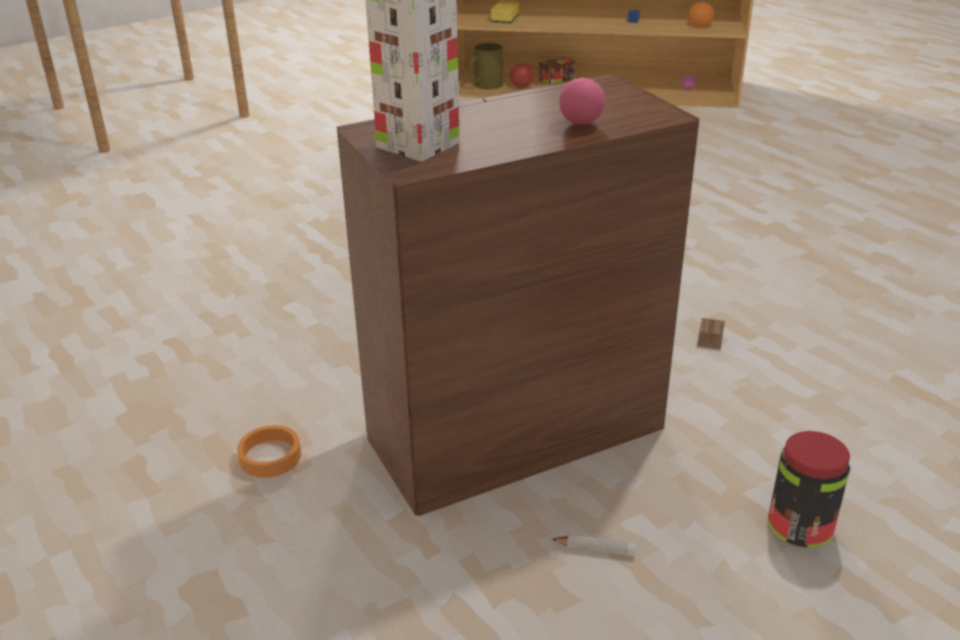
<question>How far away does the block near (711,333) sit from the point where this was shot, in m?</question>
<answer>1.7 m.</answer>
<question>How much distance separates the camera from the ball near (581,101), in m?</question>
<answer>1.2 m.</answer>
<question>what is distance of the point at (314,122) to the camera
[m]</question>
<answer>2.6 m.</answer>
